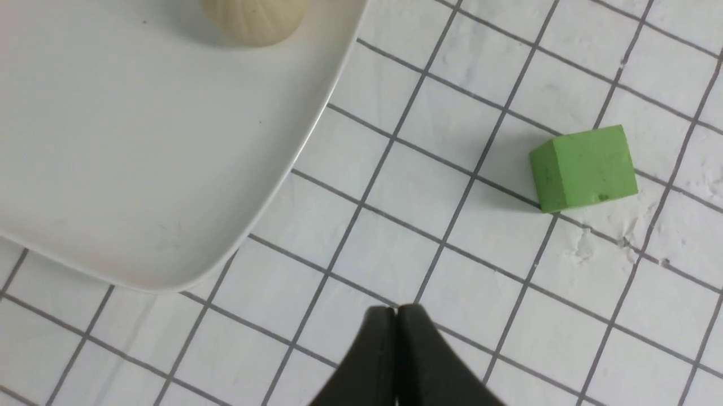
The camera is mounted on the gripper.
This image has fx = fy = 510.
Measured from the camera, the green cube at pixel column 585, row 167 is 24 centimetres away.
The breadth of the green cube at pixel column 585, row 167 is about 5 centimetres.
